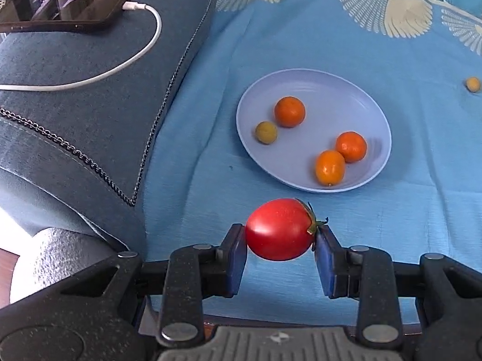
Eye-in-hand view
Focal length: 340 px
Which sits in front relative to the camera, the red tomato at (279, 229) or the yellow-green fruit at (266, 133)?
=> the red tomato
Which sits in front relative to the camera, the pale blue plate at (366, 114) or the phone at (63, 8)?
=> the phone
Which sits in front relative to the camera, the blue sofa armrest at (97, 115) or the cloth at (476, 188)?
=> the blue sofa armrest
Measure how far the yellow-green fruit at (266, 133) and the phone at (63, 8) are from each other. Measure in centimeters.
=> 26.9 cm
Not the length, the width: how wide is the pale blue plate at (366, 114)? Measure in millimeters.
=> 197 mm
